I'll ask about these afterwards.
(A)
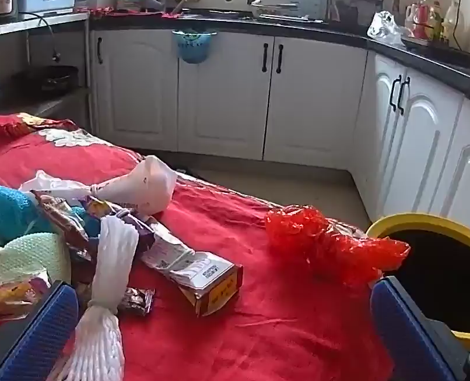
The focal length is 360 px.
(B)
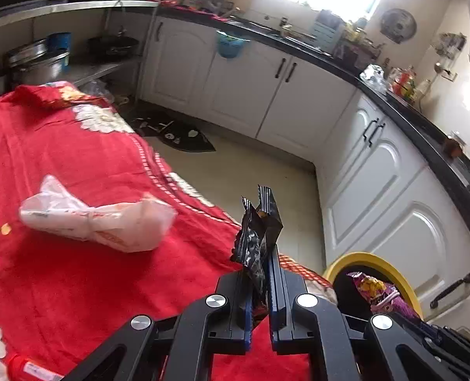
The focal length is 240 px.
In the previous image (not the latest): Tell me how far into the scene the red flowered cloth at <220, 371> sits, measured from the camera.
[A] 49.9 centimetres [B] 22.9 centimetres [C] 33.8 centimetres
[B]
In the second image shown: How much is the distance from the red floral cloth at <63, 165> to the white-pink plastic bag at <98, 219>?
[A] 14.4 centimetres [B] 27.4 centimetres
[A]
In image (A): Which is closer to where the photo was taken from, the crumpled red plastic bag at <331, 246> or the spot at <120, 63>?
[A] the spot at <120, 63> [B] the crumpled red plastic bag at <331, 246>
[B]
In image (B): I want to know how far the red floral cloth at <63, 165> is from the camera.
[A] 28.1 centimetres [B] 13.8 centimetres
[A]
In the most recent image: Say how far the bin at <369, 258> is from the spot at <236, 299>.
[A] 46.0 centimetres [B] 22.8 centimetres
[A]
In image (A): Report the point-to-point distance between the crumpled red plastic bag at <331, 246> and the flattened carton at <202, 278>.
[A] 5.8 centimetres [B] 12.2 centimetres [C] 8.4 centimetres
[B]
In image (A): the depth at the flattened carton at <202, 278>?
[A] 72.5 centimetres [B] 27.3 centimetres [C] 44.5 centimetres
[B]
